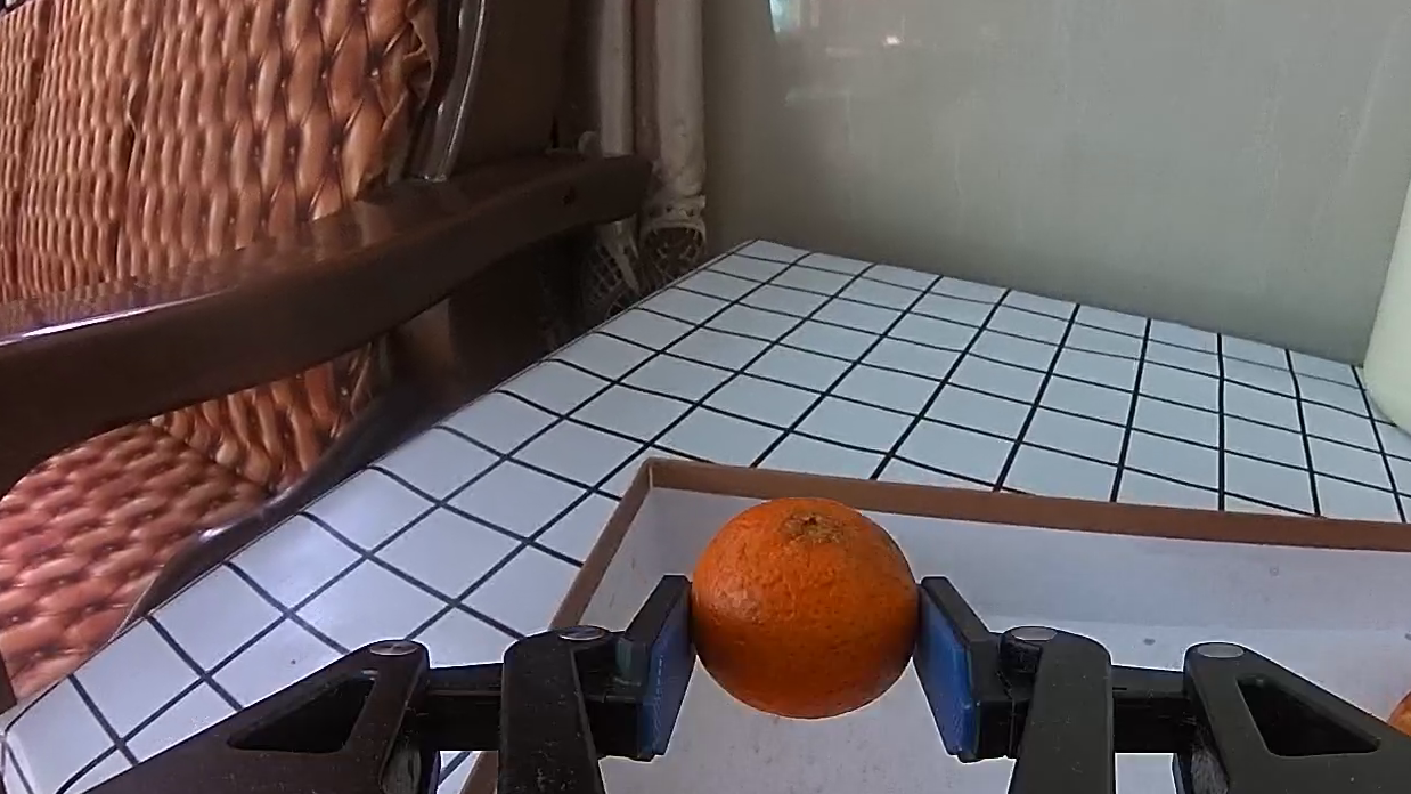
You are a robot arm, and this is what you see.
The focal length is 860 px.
From this photo, how wide is the orange near (804, 593)?
Answer:
36 mm
